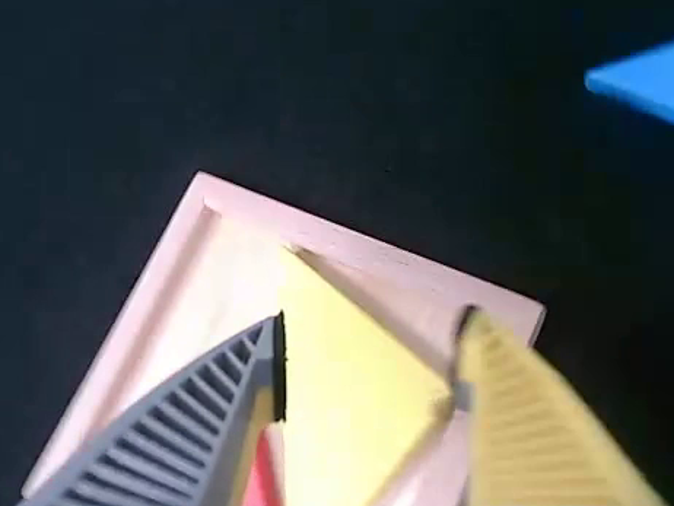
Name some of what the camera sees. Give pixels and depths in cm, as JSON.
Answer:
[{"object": "yellow triangle", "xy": [349, 390], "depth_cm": 19.2}, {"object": "square wooden tray", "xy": [159, 308], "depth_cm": 22.2}]

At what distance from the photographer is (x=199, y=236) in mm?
226

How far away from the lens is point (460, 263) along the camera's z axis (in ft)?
0.640

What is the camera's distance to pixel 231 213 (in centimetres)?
22.5

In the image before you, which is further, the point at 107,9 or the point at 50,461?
the point at 107,9

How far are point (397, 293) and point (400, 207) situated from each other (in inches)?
1.10

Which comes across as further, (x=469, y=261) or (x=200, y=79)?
(x=200, y=79)

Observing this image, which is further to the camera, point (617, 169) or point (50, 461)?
point (50, 461)

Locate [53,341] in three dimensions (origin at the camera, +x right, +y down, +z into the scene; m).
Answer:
(-0.101, 0.032, 0.233)

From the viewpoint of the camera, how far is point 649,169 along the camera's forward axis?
0.186m

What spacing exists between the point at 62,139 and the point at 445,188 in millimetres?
158

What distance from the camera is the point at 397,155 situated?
0.696 ft

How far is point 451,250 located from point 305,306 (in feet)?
0.155

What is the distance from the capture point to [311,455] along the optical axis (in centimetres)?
18.9

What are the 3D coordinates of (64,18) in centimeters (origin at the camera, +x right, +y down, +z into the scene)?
(-12.0, -10.3, 28.6)

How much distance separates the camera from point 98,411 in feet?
0.704

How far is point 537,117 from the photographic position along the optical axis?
0.201 meters

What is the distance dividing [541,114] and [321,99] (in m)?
0.073
